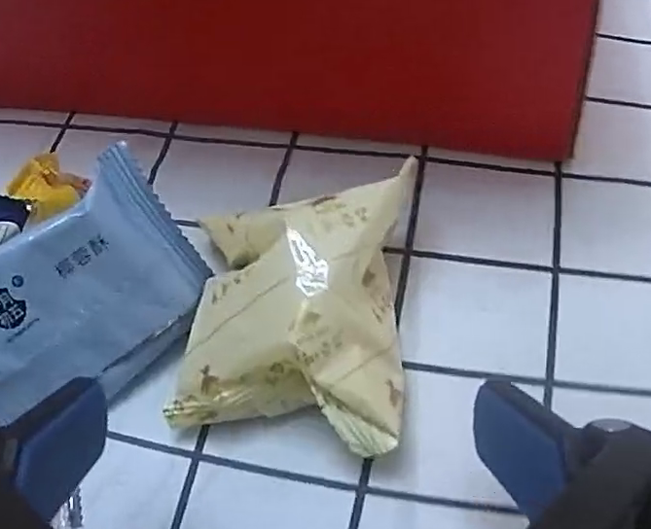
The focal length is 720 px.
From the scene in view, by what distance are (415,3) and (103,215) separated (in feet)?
0.340

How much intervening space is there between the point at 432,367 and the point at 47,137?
0.175 meters

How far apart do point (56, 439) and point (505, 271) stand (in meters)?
0.153

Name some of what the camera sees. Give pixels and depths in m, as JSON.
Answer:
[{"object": "red box", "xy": [251, 26], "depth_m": 0.212}, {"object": "cream packet", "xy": [300, 313], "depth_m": 0.178}]

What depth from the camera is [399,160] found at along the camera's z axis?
9.75 inches

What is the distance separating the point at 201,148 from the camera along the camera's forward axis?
261mm

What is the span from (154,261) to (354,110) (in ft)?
0.286

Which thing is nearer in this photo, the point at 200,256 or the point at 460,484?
the point at 460,484

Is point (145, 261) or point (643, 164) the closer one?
point (145, 261)

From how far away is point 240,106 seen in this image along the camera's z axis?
25.1cm

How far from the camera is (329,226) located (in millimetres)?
187

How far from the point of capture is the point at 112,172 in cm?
19.1

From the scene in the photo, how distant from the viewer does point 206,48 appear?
227 mm

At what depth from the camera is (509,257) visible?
0.223 m

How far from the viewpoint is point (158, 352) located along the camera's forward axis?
0.685ft

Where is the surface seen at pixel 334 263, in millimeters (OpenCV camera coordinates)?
(2, 0, 184)

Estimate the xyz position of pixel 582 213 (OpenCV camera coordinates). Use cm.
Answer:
(8.5, -1.6, 22.9)

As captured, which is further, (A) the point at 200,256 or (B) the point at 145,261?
(A) the point at 200,256
